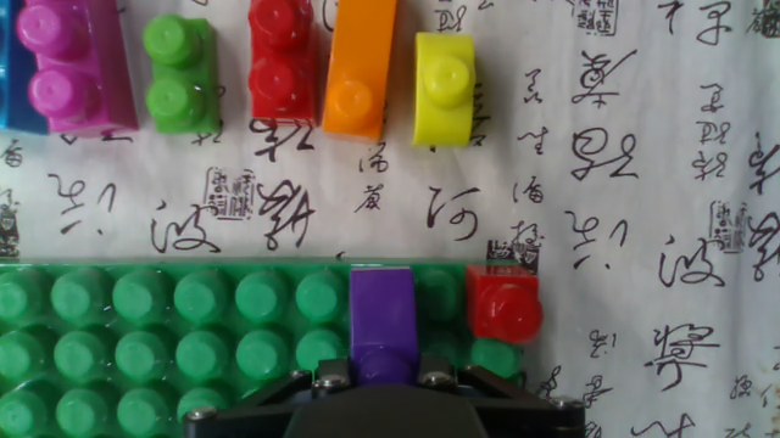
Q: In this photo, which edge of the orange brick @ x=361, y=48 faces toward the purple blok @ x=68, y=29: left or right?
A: Left
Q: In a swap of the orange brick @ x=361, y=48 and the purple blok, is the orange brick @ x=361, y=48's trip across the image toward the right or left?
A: Left
